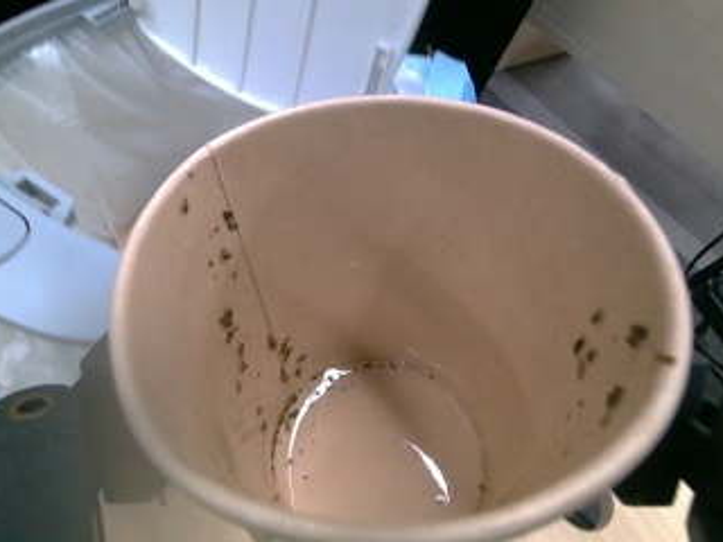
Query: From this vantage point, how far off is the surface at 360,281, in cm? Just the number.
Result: 14.6
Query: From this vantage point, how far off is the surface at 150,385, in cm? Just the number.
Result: 6.7
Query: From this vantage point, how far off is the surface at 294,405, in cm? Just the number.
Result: 16.3
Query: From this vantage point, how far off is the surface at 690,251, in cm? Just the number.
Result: 151.6
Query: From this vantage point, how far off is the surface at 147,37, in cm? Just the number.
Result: 26.3
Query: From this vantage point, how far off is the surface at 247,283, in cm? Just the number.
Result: 11.4
